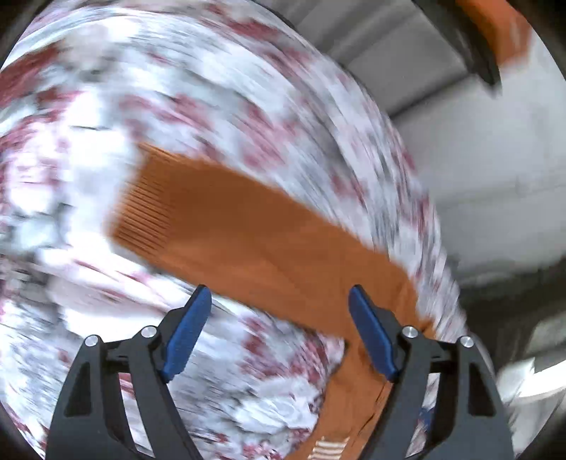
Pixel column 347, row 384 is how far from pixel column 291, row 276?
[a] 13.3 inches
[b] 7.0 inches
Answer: [b] 7.0 inches
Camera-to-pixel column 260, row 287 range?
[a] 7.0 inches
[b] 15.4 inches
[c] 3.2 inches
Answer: [a] 7.0 inches
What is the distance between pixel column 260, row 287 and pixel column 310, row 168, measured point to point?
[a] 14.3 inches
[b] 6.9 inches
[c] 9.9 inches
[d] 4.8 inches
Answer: [d] 4.8 inches
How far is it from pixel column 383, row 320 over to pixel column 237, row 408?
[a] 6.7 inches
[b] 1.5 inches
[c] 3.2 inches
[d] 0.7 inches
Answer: [a] 6.7 inches
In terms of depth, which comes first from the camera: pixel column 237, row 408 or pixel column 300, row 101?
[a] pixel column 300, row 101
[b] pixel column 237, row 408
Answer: [b] pixel column 237, row 408
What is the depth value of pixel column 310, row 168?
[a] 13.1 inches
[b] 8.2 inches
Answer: [b] 8.2 inches
